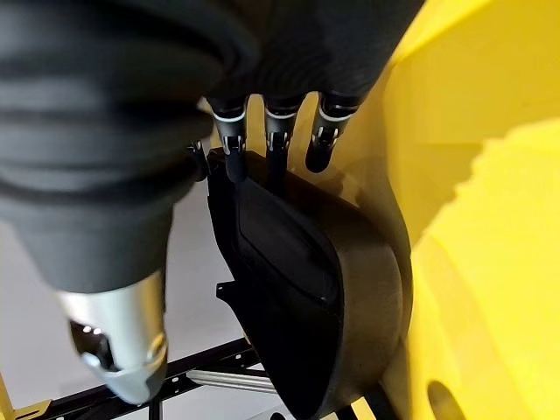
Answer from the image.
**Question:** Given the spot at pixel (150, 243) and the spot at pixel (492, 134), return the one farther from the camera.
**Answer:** The spot at pixel (492, 134).

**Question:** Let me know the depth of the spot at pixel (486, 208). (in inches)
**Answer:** 4 inches.

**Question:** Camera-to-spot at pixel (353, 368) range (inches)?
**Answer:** 6 inches.

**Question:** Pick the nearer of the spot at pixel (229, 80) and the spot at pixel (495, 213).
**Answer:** The spot at pixel (229, 80).

